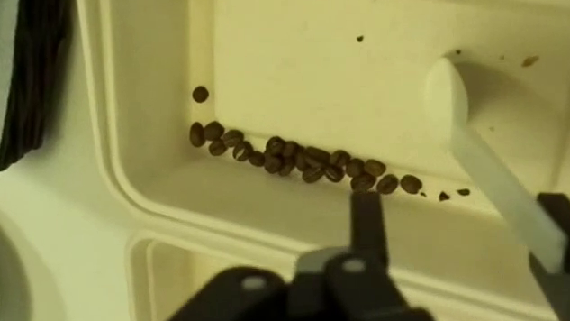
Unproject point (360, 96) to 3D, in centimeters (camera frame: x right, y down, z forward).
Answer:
(3.4, -2.8, 29.0)

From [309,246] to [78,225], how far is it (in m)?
0.175

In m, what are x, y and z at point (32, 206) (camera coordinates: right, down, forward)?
(-0.150, 0.028, 0.409)

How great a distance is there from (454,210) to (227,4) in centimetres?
13.8

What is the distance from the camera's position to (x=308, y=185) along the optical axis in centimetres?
31.4

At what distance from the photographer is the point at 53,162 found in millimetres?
388

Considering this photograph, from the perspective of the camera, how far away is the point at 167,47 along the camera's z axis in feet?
1.026

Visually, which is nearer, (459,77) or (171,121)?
(459,77)

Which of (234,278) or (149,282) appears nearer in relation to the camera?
(234,278)

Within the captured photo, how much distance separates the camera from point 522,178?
0.271 meters

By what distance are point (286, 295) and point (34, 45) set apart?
257mm

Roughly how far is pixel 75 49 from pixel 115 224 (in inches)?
3.98

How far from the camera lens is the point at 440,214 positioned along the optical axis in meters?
0.290

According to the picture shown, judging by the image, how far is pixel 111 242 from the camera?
0.393 metres

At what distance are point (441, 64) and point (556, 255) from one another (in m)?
0.134

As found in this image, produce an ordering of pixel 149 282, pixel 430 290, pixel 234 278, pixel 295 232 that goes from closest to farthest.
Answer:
pixel 234 278 → pixel 430 290 → pixel 295 232 → pixel 149 282

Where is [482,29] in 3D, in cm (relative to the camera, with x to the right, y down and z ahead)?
(7.8, -5.2, 25.7)

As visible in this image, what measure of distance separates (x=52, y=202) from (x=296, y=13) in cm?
20.0

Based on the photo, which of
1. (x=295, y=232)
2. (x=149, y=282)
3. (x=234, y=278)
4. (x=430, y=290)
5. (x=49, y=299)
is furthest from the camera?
(x=49, y=299)

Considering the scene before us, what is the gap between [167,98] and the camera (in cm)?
32.2

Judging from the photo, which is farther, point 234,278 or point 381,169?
point 381,169

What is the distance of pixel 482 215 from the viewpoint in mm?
285

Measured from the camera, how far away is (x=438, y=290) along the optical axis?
261mm
